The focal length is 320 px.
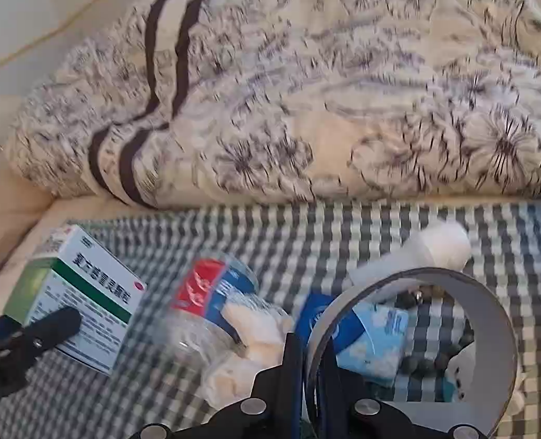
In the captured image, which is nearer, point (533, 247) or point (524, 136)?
point (533, 247)

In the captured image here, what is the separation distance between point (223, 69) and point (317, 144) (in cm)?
34.0

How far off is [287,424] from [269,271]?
8.99 inches

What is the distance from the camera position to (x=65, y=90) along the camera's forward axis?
2.196 ft

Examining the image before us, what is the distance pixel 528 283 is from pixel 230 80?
521mm

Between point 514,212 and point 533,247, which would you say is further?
point 514,212

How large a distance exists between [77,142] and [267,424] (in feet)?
1.917

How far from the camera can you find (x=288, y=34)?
1.679 feet

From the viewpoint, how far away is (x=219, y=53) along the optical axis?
556mm

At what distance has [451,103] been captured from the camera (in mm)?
265

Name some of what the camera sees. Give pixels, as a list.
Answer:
- white tape ring (417, 333)

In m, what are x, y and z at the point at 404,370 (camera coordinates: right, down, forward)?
(0.090, 0.101, 0.186)

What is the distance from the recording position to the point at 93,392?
0.255m

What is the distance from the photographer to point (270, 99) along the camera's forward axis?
411 millimetres

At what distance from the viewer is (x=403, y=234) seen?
10.80 inches

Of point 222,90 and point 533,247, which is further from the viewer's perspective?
point 222,90

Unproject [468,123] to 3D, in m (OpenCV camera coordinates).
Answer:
(0.181, -0.097, 0.250)

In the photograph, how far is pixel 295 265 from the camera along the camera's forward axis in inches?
11.58
